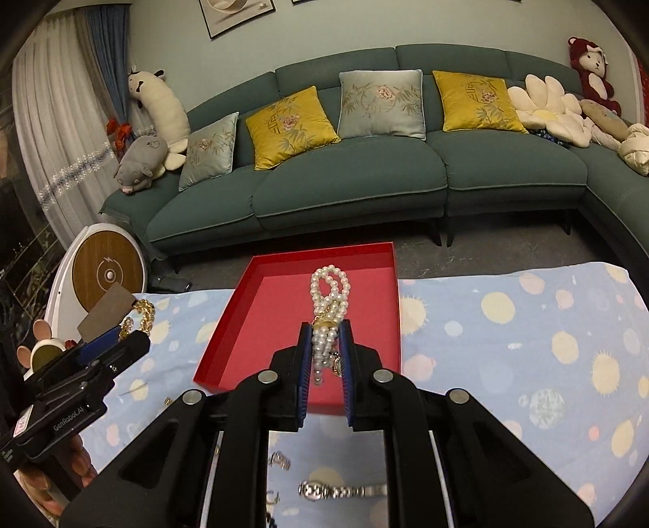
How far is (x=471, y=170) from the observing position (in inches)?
26.33

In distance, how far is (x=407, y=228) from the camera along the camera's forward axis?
1075mm

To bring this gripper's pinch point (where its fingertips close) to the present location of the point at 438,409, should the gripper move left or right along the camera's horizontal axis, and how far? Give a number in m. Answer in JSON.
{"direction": "right", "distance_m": 0.033}

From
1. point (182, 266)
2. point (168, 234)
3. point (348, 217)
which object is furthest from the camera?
point (182, 266)

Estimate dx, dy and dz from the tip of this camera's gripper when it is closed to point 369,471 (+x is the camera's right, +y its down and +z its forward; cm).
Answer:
(4.2, 16.3, 4.6)

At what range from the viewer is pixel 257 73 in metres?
1.186

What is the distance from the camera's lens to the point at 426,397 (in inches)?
2.55

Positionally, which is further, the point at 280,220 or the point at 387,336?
the point at 280,220

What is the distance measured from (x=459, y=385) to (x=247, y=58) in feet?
5.897

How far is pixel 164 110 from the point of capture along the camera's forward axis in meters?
1.257

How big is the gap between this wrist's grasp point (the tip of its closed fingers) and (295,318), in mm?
235

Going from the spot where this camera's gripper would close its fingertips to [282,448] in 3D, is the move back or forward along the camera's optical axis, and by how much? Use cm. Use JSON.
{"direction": "forward", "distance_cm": 8.3}

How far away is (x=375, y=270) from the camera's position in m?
0.389

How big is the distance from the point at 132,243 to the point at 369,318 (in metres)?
1.295

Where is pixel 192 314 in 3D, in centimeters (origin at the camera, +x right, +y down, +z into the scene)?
(-25.0, 9.6, 41.6)

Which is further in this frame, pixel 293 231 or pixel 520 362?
pixel 293 231

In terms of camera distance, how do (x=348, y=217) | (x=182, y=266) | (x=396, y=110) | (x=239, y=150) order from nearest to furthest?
(x=348, y=217)
(x=396, y=110)
(x=239, y=150)
(x=182, y=266)

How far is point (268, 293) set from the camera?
1.346ft

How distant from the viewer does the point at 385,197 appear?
0.766 metres

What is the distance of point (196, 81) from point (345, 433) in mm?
1982

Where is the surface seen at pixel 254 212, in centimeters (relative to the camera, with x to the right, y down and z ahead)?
(-26.2, -19.0, 89.6)

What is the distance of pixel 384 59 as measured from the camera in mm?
984

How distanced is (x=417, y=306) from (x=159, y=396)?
16.26 inches

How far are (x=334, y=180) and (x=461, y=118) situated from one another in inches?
26.36

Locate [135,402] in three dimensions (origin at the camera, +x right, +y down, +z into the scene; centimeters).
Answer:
(-31.8, 23.3, 27.8)

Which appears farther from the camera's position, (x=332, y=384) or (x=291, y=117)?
(x=291, y=117)

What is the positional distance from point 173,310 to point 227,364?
0.212 metres
